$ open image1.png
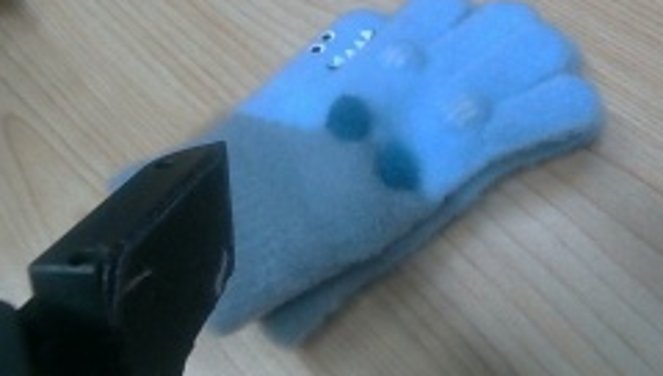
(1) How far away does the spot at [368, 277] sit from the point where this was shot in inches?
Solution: 6.6 in.
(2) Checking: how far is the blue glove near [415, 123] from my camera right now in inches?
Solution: 6.7 in.
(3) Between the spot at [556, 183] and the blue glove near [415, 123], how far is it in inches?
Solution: 1.8 in.
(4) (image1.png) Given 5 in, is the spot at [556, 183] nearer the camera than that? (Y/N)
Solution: N.
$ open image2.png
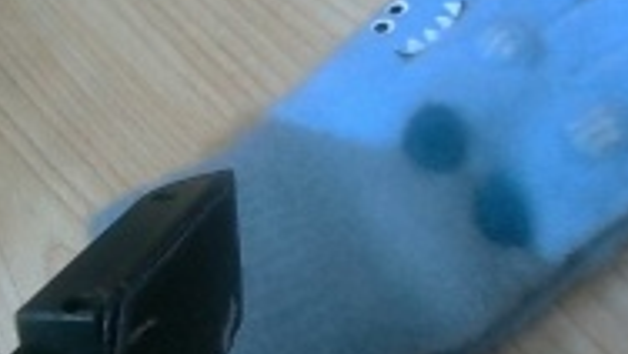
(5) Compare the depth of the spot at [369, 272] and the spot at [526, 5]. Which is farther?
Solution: The spot at [526, 5].
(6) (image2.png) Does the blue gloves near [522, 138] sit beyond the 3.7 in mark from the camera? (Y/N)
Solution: Y.
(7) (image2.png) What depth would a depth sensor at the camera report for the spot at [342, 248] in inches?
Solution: 5.5 in.
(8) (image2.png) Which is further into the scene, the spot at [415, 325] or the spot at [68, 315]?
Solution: The spot at [415, 325].
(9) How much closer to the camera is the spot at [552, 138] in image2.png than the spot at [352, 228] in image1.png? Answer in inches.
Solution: 0.9 in.
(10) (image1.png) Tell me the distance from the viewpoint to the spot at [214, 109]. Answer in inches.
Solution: 8.3 in.
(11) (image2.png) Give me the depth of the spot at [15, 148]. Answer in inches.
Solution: 7.8 in.
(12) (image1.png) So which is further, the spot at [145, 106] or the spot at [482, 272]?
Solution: The spot at [145, 106].
